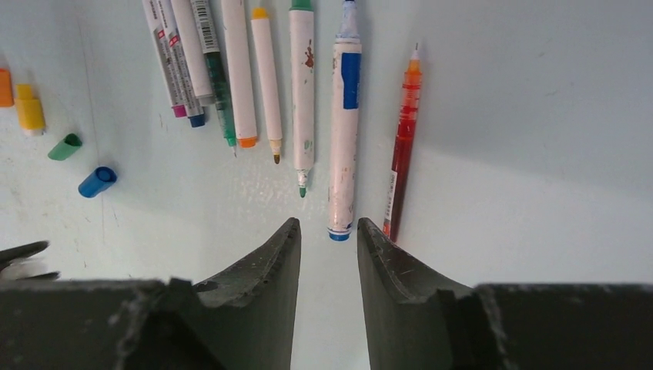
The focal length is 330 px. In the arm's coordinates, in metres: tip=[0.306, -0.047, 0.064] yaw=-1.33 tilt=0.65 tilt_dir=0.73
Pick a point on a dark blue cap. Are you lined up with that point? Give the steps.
Dark blue cap: at (102, 177)
Spot straight below the gripper: (358, 189)
Gap right in the image ≈ -0.209 m
Gap up in the image ≈ -0.011 m, ignoring height (the point only appears above the landing spot because of the viewpoint)
Image right, in the arm's axes = (cos(yaw), sin(yaw)) = (cos(-1.33), sin(-1.33)) = (0.238, -0.971)
Image up, in the arm's axes = (-sin(yaw), cos(yaw)) = (0.971, 0.238)
Move = gap right * image right + gap up * image up = -0.209 * (0.238, -0.971) + (-0.011) * (0.971, 0.238) = (-0.060, 0.200) m
New position = tip + move = (0.306, -0.047) + (-0.060, 0.200) = (0.246, 0.153) m
Length of the move = sqrt((-0.060)^2 + 0.200^2) = 0.209 m
Lined up (within 0.02 m)? 0.209 >= 0.02, so no
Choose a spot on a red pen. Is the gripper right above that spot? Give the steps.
Red pen: at (413, 73)
Spot straight below the gripper: (358, 189)
Gap right in the image ≈ 0.028 m
Gap up in the image ≈ 0.065 m
Image right, in the arm's axes = (cos(yaw), sin(yaw)) = (cos(-1.33), sin(-1.33)) = (0.238, -0.971)
Image up, in the arm's axes = (-sin(yaw), cos(yaw)) = (0.971, 0.238)
Move = gap right * image right + gap up * image up = 0.028 * (0.238, -0.971) + 0.065 * (0.971, 0.238) = (0.070, -0.012) m
New position = tip + move = (0.306, -0.047) + (0.070, -0.012) = (0.376, -0.059) m
Length of the move = sqrt(0.070^2 + (-0.012)^2) = 0.071 m
Lined up (within 0.02 m)? 0.071 >= 0.02, so no
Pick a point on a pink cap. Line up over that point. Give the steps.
Pink cap: at (180, 111)
Spot straight below the gripper: (358, 189)
Gap right in the image ≈ -0.120 m
Gap up in the image ≈ 0.043 m
Image right, in the arm's axes = (cos(yaw), sin(yaw)) = (cos(-1.33), sin(-1.33)) = (0.238, -0.971)
Image up, in the arm's axes = (-sin(yaw), cos(yaw)) = (0.971, 0.238)
Move = gap right * image right + gap up * image up = -0.120 * (0.238, -0.971) + 0.043 * (0.971, 0.238) = (0.013, 0.127) m
New position = tip + move = (0.306, -0.047) + (0.013, 0.127) = (0.319, 0.080) m
Length of the move = sqrt(0.013^2 + 0.127^2) = 0.128 m
Lined up before the move (within 0.02 m)? 0.128 >= 0.02, so no
